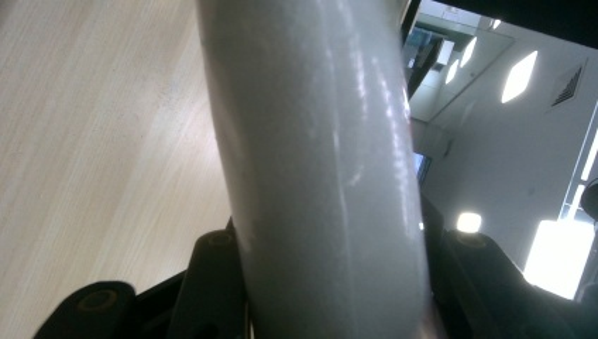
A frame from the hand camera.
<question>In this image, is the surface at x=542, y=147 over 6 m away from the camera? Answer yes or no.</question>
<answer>No</answer>
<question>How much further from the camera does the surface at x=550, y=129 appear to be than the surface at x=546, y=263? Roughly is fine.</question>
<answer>Seen from the camera, the surface at x=550, y=129 lies further off than the surface at x=546, y=263 by about 0.4 m.</answer>
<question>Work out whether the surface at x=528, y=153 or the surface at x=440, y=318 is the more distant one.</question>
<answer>Looking at the surface at x=528, y=153 and the surface at x=440, y=318, the one further back is the surface at x=528, y=153.</answer>
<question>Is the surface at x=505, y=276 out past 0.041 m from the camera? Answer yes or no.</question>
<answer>Yes</answer>
